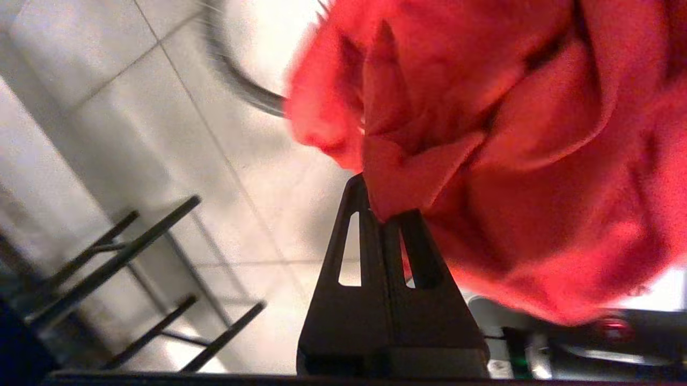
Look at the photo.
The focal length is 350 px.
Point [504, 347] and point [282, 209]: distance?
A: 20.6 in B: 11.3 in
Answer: A
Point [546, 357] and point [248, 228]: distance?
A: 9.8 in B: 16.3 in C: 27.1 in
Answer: C
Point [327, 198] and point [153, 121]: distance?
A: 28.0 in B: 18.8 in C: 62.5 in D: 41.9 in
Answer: B
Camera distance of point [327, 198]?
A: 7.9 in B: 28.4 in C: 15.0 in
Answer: B
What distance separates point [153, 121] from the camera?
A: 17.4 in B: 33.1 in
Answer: B
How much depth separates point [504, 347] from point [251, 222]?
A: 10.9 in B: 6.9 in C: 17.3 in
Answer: C
